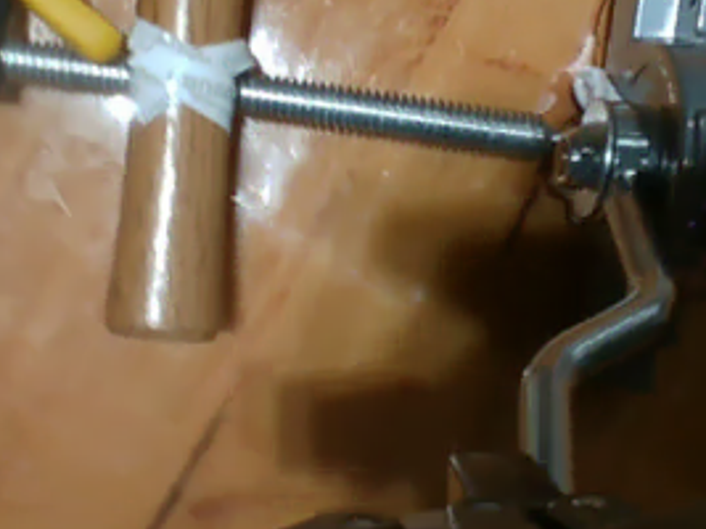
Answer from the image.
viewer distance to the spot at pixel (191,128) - 0.355 meters.
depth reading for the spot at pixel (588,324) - 0.299 meters.
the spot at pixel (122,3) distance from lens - 0.399 meters.
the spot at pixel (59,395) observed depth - 0.409 meters.
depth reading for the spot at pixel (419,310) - 0.416 meters.
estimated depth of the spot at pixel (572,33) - 0.411 meters.
